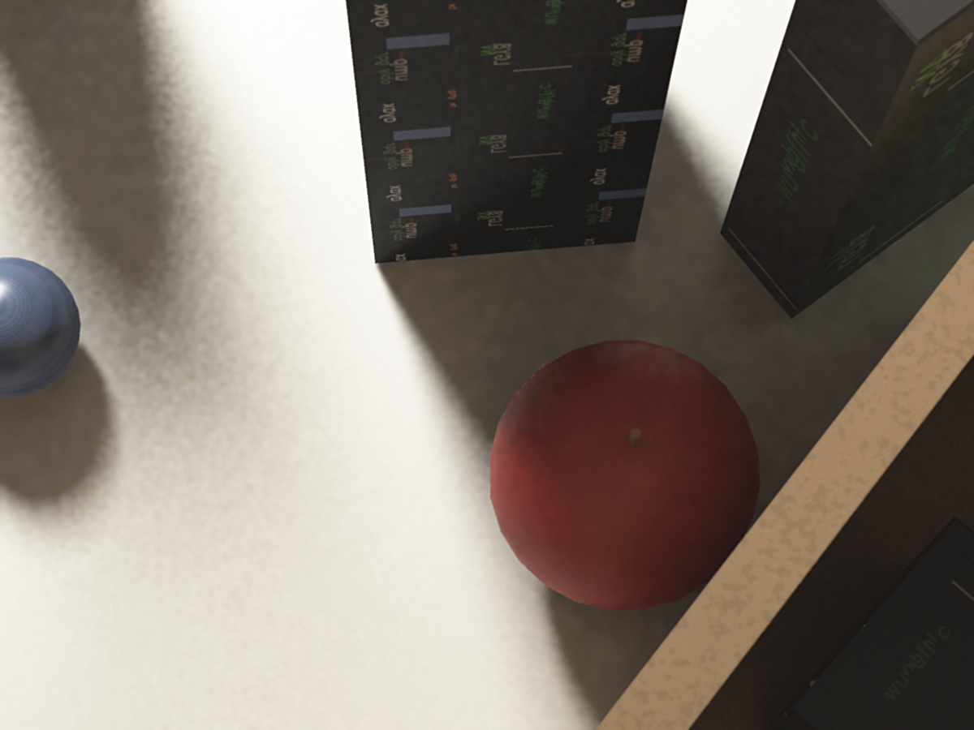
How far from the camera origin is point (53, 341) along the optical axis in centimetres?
63.0

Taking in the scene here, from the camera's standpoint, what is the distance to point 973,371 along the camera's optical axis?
2.158 ft

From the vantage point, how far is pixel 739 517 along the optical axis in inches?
23.57

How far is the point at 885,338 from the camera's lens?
0.665m

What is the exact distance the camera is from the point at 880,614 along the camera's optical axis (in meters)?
0.574

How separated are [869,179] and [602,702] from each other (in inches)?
6.63

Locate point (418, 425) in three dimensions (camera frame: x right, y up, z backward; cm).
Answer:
(-2.0, -1.8, -65.6)

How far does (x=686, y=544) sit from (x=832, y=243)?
0.300 feet

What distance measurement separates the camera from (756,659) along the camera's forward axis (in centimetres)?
63.5

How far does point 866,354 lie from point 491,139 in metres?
0.147

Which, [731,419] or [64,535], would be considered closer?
[731,419]

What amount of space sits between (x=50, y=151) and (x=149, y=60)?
41 millimetres

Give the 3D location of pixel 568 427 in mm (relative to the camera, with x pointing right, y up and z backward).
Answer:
(21, -16, -589)

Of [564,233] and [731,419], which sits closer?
[731,419]

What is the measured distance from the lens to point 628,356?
0.601 m

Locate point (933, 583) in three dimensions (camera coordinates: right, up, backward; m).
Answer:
(0.114, -0.056, -0.576)

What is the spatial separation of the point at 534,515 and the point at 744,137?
0.156 m

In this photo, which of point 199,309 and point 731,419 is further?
point 199,309

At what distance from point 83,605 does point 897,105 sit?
27.4 cm

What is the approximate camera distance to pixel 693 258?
67.2cm

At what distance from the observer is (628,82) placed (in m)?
0.557
